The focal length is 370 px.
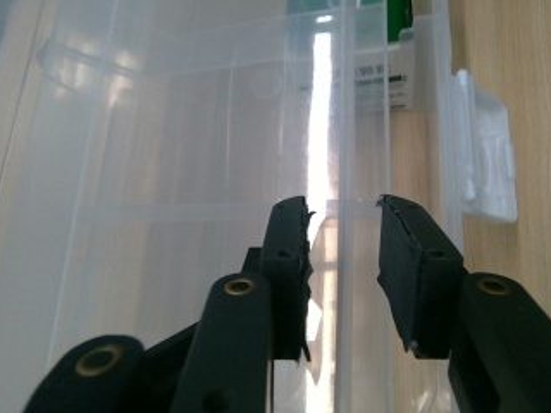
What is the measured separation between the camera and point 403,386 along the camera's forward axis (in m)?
0.228

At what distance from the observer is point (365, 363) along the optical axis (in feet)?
0.760

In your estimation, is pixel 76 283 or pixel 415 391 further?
pixel 76 283

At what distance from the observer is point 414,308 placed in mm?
77

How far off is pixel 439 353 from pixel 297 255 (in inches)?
1.49

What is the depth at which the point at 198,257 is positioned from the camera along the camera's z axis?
288 millimetres

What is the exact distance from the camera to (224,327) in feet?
0.207

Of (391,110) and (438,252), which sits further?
(391,110)

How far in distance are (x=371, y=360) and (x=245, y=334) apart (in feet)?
0.648

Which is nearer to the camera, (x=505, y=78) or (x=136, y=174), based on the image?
(x=505, y=78)

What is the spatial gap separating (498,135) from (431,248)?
5.85 inches

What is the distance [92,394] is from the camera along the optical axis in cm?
5.4

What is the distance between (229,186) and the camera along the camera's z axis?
0.290 metres

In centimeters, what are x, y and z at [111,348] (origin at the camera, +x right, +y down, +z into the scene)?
(-2.7, 2.4, 6.4)

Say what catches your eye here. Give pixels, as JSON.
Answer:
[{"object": "box", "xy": [340, 129]}]

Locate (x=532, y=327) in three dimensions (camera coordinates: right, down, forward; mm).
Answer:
(42, 20, 58)

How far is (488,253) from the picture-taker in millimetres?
230

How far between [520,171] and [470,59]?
0.091 meters
